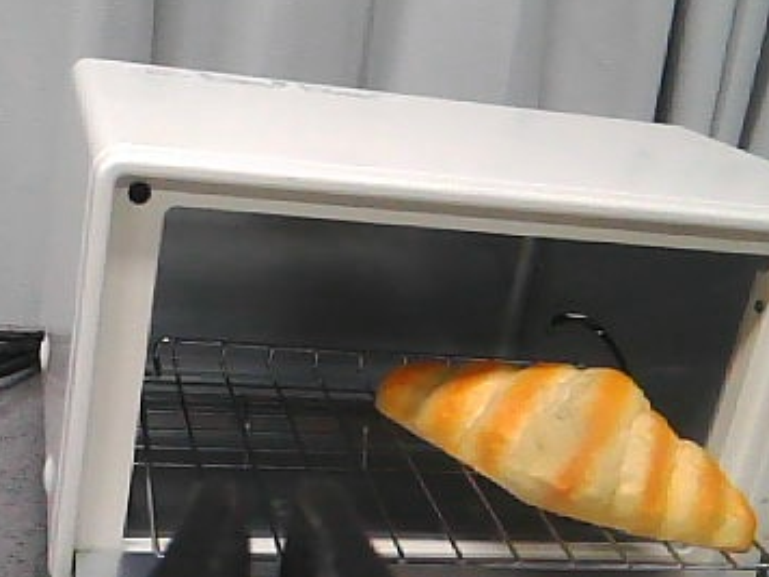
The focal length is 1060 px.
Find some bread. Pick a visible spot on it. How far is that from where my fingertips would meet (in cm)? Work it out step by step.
Where the fingertips would meet: at (267, 557), depth ≈ 11.6 cm
Bread: at (575, 439), depth ≈ 41.6 cm
Ahead = object depth - fingertip depth = 41.6 - 11.6 = 30.0 cm
Right of the fingertips ≈ 11.9 cm
Down from the fingertips ≈ 3.9 cm
Total distance = √(ahead² + right² + down²) = √(30.0² + 11.9² + 3.9²) = 32.5 cm
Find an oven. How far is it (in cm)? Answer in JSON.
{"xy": [266, 206], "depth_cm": 37.6}
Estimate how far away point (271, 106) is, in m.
0.49
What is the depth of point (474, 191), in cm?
39.1
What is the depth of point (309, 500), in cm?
10.7
